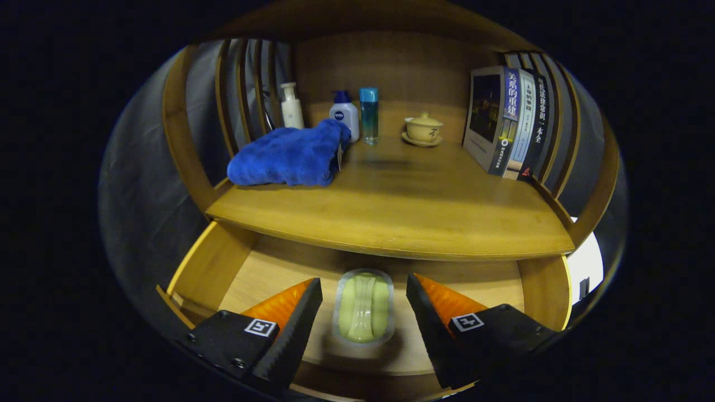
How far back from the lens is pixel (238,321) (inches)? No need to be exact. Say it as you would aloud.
two inches

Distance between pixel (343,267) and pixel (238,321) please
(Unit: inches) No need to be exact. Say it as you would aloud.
nine inches

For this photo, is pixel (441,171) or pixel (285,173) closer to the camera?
pixel (285,173)

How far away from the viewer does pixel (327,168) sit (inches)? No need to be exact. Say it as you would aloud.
eight inches

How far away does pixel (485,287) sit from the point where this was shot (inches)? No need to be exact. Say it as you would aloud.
eight inches

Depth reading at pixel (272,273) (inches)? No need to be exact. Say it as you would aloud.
ten inches

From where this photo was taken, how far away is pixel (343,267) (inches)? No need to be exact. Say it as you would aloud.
eleven inches

